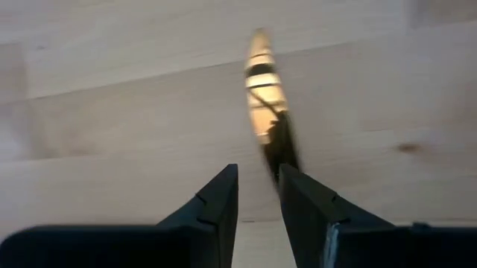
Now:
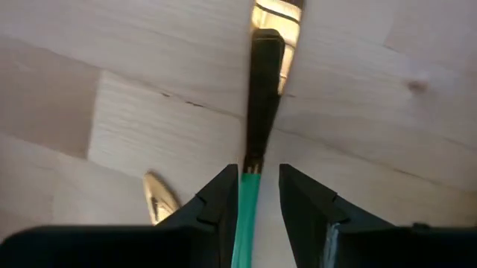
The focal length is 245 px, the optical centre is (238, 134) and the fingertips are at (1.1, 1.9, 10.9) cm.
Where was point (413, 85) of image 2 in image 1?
[403, 147]
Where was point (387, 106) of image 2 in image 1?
[393, 171]
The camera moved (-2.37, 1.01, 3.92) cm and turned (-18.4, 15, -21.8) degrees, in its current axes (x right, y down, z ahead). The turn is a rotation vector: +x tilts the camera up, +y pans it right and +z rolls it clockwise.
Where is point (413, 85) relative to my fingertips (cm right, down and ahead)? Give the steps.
Same point in image 1: (403, 147)
Lens distortion: small
Without the rotation = (403, 147) rotated by (18.4, -15, 21.8) degrees = (323, 114)
Disparity in x = 323 − 413 = -90 px
Pixels from centre = 323 − 238 = 85 px
Depth = (focal length × move right − pixels from centre × move ahead) / disparity = (245 × (-2.37) − 85 × 3.92) / (-90) = (-580.65 − 333.2) / (-90) = -913.85 / (-90) = 10.2 cm
Right of the camera = (x − centre x) × depth / focal length = (413 − 238) × 10.2 / 245 = 7.3 cm
Down from the camera = (y − centre y) × depth / focal length = (85 − 134) × 10.2 / 245 = -2.0 cm
Offset = (right, down, depth) − fingertips = (7.3, -2.0, 10.2) − (1.1, 1.9, 10.9) = (6.2, -3.9, -0.7) cm
Between the fingers? no
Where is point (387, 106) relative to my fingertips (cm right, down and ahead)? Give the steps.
Same point in image 1: (393, 171)
Lens distortion: small
Without the rotation = (393, 171) rotated by (18.4, -15, 21.8) degrees = (306, 130)
Disparity in x = 306 − 387 = -81 px
Pixels from centre = 306 − 238 = 68 px
Depth = (focal length × move right − pixels from centre × move ahead) / disparity = (245 × (-2.37) − 68 × 3.92) / (-81) = (-580.65 − 266.56) / (-81) = -847.21 / (-81) = 10.5 cm
Right of the camera = (x − centre x) × depth / focal length = (387 − 238) × 10.5 / 245 = 6.4 cm
Down from the camera = (y − centre y) × depth / focal length = (106 − 134) × 10.5 / 245 = -1.2 cm
Offset = (right, down, depth) − fingertips = (6.4, -1.2, 10.5) − (1.1, 1.9, 10.9) = (5.3, -3.1, -0.4) cm
Between the fingers? no
